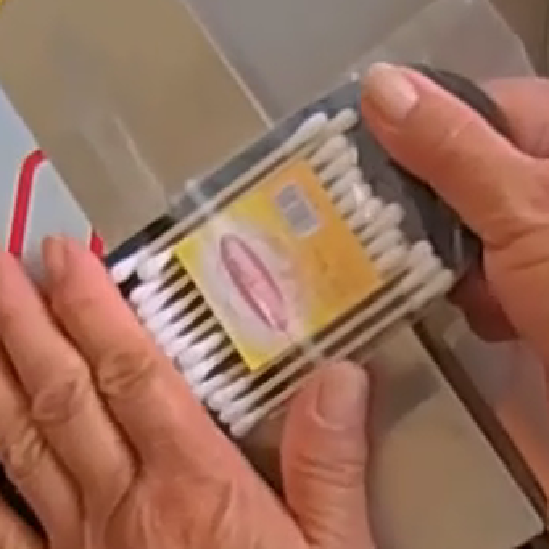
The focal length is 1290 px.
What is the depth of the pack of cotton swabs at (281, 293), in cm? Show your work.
Opposite edges: (174, 365), (398, 204)
Real span ~ 7.3 cm
Apparent span = sqrt((398 - 174)**2 + (365 - 204)**2) = 276 px
Depth = focal length * real span / apparent span = 1290 * 7.3 / 276 = 34.1 cm
